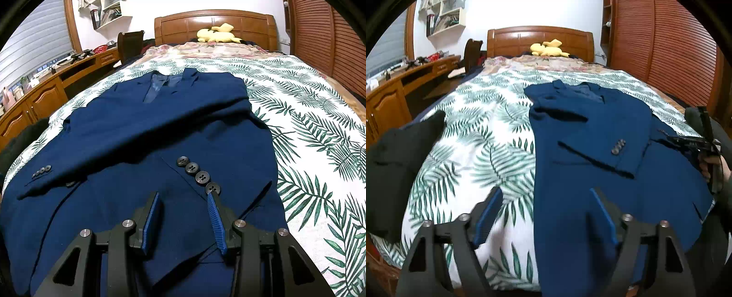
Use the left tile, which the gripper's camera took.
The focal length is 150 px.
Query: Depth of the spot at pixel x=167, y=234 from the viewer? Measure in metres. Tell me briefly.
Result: The spot at pixel x=167, y=234 is at a depth of 0.095 m.
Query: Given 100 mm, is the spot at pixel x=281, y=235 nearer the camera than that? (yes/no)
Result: yes
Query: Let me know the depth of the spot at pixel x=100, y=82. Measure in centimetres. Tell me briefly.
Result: From the lens, the spot at pixel x=100, y=82 is about 65.2 cm away.
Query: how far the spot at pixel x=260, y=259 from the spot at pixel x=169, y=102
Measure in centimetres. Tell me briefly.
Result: Going straight from the spot at pixel x=260, y=259 to the spot at pixel x=169, y=102 covers 23.2 cm.
